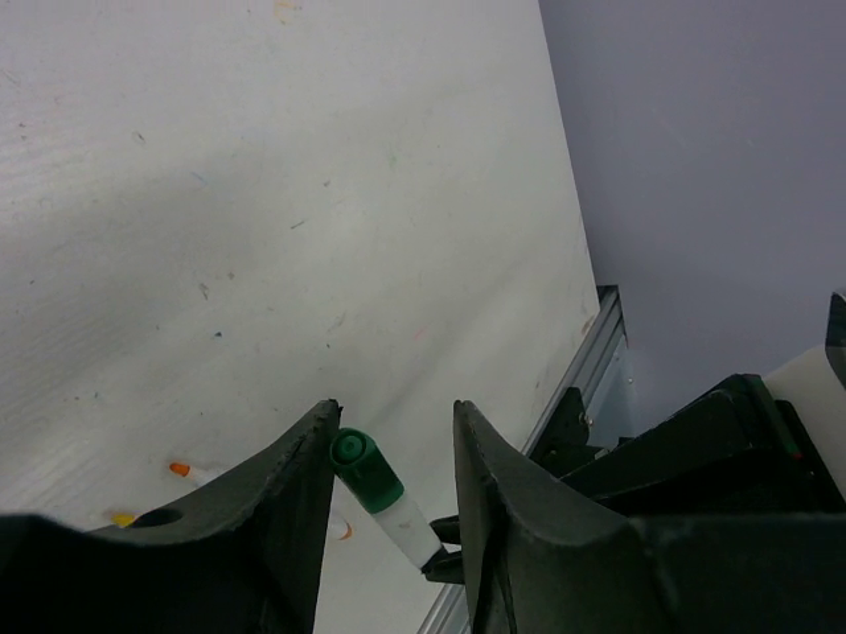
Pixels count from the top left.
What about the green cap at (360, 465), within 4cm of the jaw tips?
Yes.
